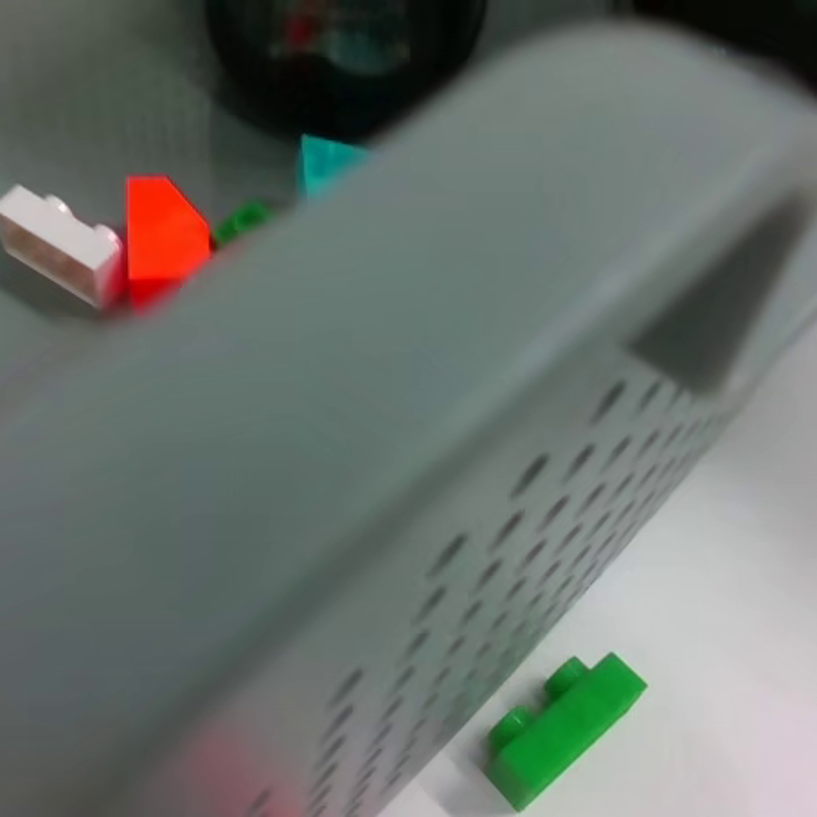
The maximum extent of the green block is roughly 34 millimetres.
